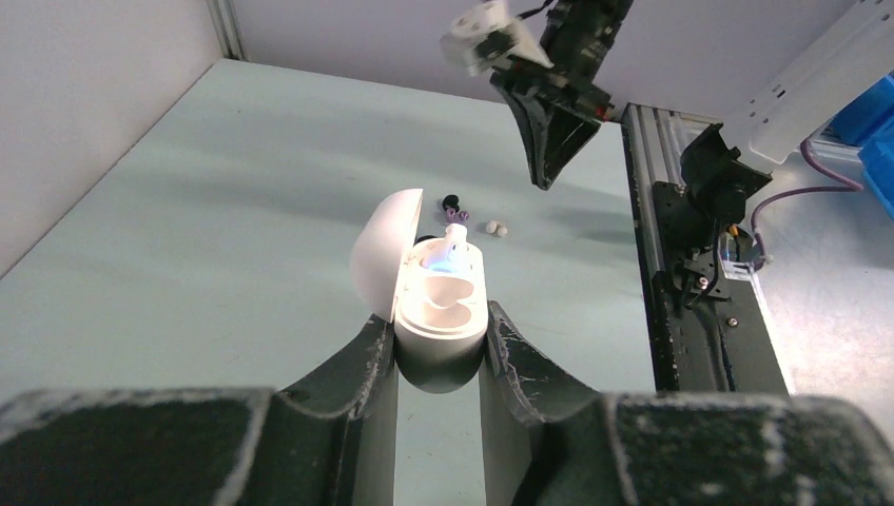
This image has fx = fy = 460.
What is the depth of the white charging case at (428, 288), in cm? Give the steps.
Actual size ≈ 5.4 cm
Edge pixels: (380, 203), (475, 372)
Size in the image = √((475 − 380)² + (372 − 203)²) = 194 px
Distance from the camera = focal length × actual size / size in the image = 460 × 5.4 / 194 = 12.8 cm
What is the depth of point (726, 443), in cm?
3.2
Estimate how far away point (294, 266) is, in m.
0.525
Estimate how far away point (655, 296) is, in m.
0.549
